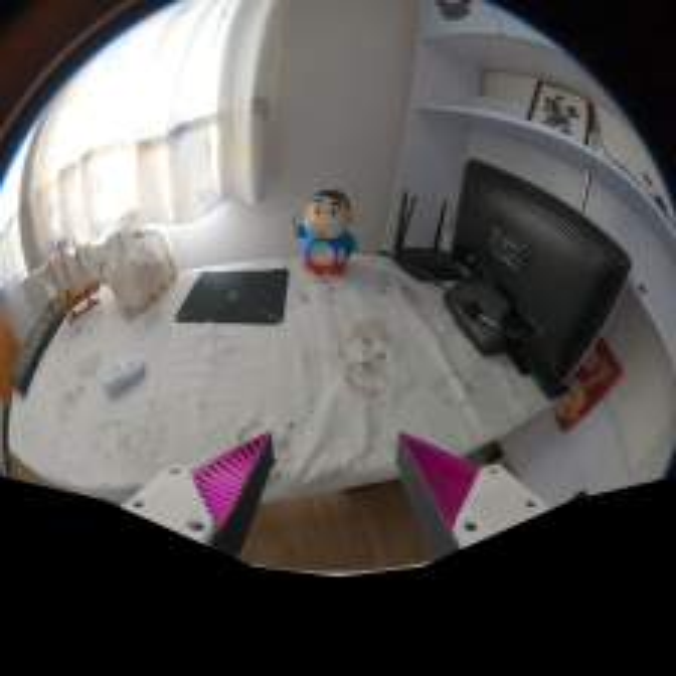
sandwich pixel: Sandwich not found.
sensor-to-black monitor distance: 37.9 centimetres.
can see the small cartoon figurine: Yes.
distance camera to the white patterned cloth seen at (273, 408): 40.0 centimetres.
